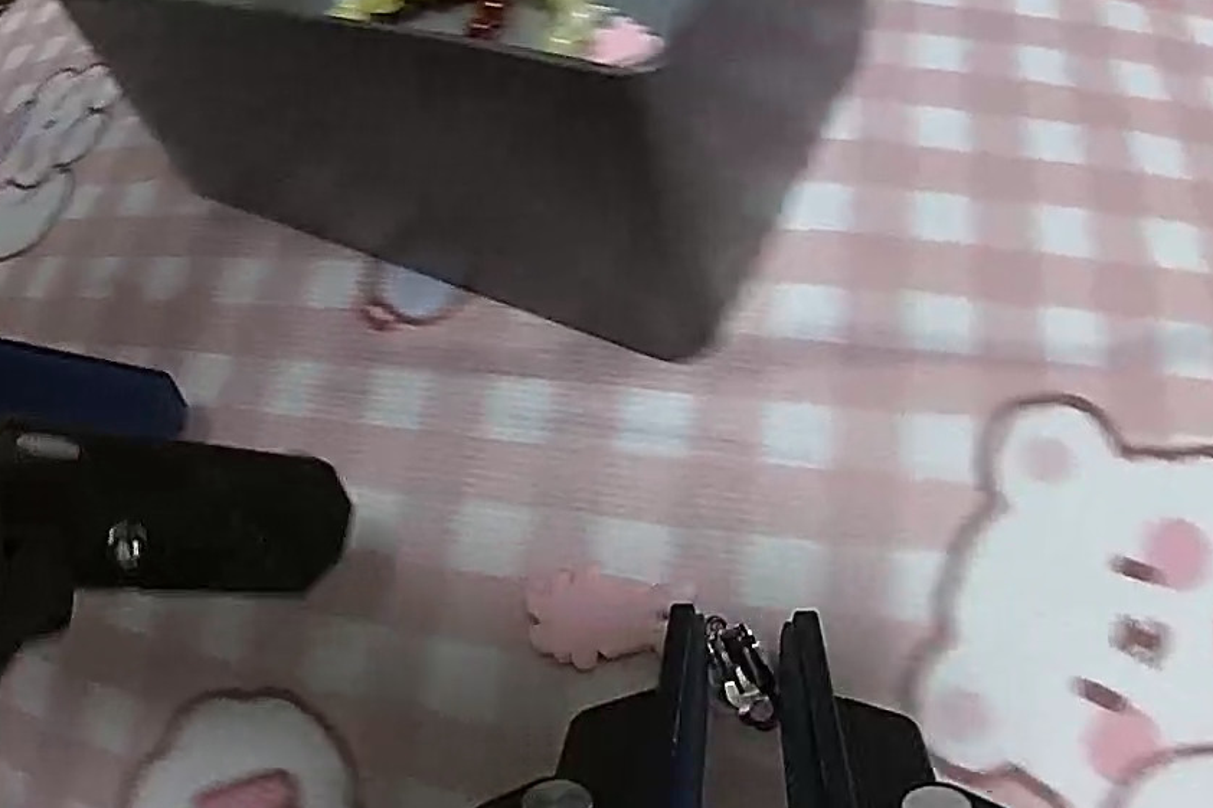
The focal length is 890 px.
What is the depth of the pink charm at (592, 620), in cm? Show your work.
Physical size ~ 1.6 cm
Endpoints: (579, 669), (605, 573)
Size in pixels = sqrt((605 - 579)**2 + (669 - 573)**2) = 99 px
Distance from the camera = focal length * physical size / size in pixels = 890 * 1.6 / 99 = 14.4 cm
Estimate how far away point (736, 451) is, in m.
0.146
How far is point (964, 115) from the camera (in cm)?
17.5
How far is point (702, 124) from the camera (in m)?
0.110
